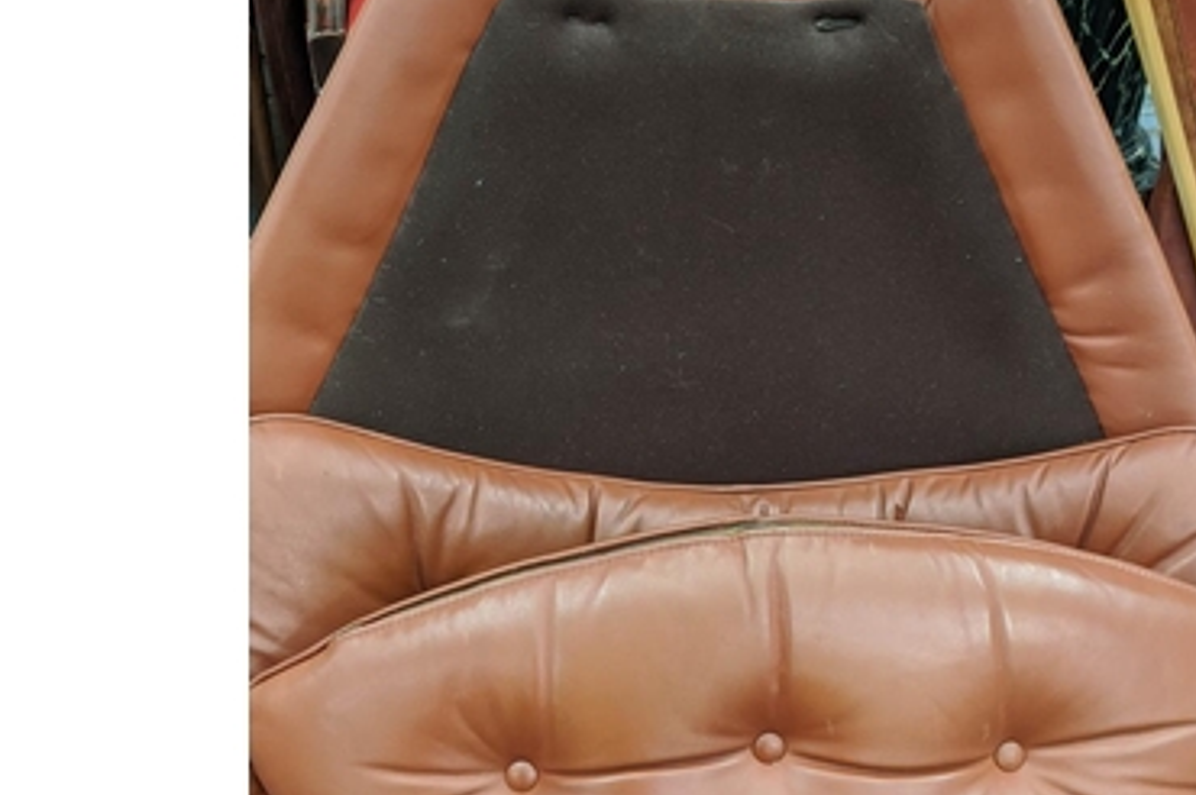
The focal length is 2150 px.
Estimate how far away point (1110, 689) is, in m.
1.222
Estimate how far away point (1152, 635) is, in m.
1.225
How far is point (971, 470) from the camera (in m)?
1.346
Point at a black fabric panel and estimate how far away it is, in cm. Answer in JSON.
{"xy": [709, 250], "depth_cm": 130.1}
